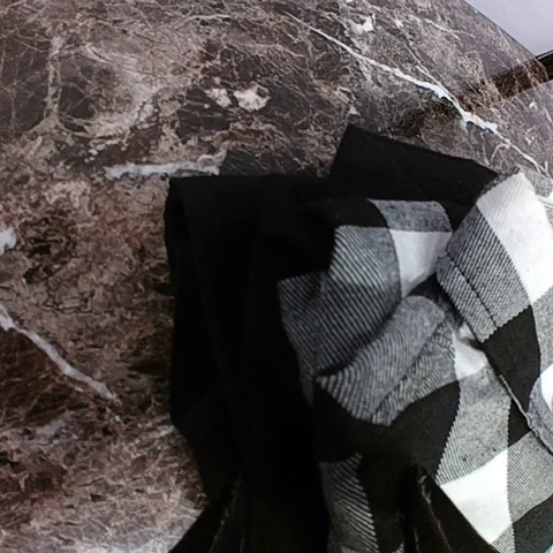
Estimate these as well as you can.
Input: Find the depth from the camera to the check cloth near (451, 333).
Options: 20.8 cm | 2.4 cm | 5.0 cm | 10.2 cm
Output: 10.2 cm
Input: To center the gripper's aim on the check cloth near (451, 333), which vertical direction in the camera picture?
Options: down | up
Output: up
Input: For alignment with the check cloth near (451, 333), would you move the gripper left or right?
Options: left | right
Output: right
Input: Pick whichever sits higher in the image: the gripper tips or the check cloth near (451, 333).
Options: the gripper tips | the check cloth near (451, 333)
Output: the check cloth near (451, 333)
